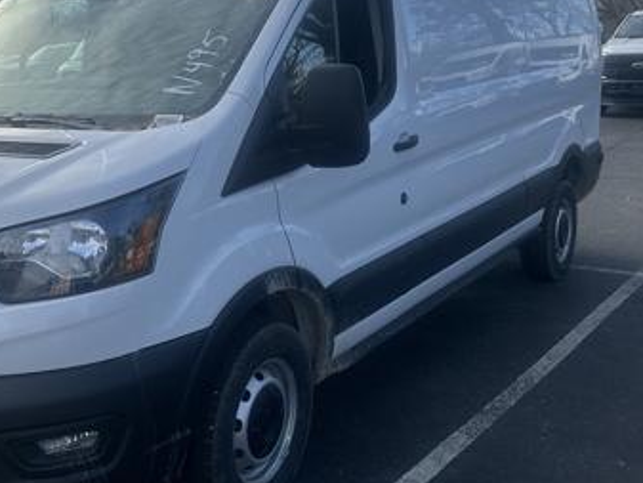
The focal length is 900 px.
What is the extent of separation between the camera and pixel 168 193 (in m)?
2.81

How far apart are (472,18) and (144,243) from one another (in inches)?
115

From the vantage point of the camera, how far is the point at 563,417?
447 cm

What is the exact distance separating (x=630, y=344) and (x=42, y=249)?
3960 mm

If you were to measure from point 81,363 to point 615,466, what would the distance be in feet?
7.92

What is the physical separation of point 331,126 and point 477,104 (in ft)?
6.77

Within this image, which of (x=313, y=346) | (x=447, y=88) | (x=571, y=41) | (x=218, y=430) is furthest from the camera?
(x=571, y=41)

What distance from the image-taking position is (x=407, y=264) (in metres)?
4.38

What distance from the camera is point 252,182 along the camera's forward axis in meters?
3.16

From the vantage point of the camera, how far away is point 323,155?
3.29 meters

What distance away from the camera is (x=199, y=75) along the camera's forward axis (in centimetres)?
331

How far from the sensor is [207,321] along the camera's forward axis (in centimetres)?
294

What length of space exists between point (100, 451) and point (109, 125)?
1.13 meters

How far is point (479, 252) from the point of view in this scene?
5320 mm

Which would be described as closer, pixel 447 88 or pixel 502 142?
pixel 447 88

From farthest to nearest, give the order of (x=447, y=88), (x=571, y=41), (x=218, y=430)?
(x=571, y=41), (x=447, y=88), (x=218, y=430)

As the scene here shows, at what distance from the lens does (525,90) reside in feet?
19.0

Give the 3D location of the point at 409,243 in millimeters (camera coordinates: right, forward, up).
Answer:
(415, 4396, -6)

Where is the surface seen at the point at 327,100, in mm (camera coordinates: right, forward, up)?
(19, 3097, 485)

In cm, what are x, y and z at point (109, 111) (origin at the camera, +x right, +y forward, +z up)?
(-78, 327, 48)

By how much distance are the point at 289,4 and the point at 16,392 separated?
179cm

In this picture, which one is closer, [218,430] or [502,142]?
[218,430]

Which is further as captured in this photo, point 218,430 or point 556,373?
point 556,373
